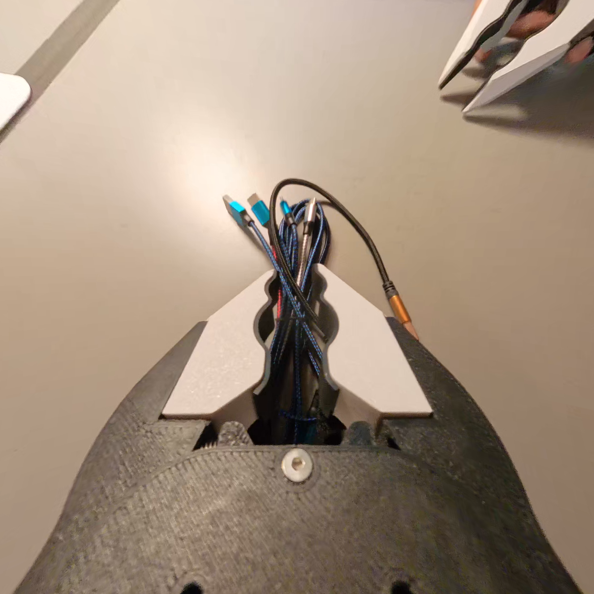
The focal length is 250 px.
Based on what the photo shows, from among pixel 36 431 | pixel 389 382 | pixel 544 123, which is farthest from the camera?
pixel 544 123

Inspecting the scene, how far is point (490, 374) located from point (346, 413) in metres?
0.132

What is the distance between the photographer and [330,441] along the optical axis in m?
0.142

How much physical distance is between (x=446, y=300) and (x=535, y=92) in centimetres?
23.4

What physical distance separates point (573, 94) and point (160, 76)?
39.4cm

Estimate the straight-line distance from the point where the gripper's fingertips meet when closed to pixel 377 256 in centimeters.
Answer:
6.3

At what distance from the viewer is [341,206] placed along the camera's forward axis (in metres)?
0.191

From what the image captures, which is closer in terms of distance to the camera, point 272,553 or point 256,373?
point 272,553

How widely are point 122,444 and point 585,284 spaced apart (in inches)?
10.39

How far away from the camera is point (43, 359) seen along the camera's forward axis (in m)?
0.163

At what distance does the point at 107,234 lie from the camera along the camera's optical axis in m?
0.193

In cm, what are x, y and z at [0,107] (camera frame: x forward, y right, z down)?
(23.8, -28.3, -18.1)

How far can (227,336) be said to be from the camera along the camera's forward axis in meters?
0.088

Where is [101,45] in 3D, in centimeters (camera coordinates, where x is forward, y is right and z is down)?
(27.2, -21.3, -27.4)

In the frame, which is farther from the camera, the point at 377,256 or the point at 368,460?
the point at 377,256

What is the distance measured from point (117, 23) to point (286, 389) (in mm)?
440

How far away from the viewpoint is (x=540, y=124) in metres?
0.217

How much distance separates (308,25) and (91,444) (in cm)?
42.6

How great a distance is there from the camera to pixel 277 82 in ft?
0.803

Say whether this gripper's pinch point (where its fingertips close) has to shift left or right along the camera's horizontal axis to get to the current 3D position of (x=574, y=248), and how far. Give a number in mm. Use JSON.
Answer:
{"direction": "right", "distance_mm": 198}

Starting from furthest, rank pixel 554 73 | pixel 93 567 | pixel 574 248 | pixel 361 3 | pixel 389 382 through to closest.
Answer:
pixel 361 3 > pixel 554 73 > pixel 574 248 > pixel 389 382 > pixel 93 567

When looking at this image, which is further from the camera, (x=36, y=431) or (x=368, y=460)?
(x=36, y=431)

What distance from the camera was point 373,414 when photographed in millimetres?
64

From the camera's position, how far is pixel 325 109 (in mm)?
231

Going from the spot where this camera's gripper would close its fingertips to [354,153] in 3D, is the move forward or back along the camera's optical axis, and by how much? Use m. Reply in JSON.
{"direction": "forward", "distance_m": 0.061}

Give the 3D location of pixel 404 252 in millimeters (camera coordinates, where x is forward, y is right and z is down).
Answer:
(181, 78, -32)

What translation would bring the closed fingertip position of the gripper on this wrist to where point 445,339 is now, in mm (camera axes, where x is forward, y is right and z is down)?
(7, 95, 43)
